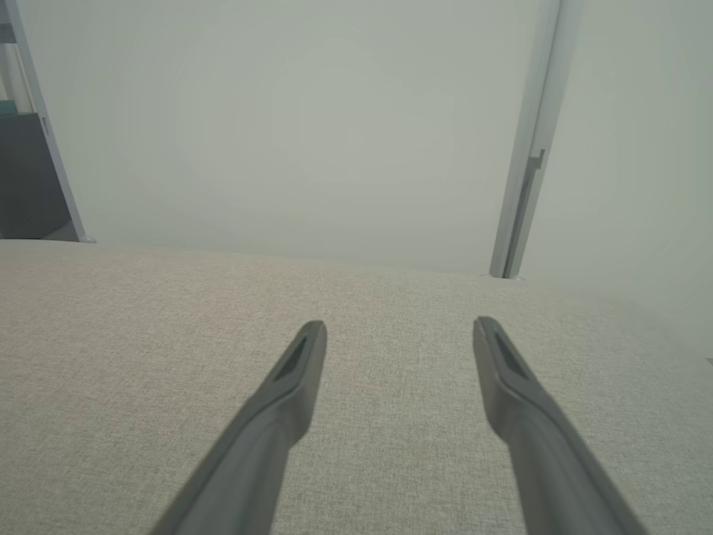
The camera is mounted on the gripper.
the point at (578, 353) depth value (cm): 32.8
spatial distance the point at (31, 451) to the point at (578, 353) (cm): 42.6
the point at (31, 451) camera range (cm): 23.1
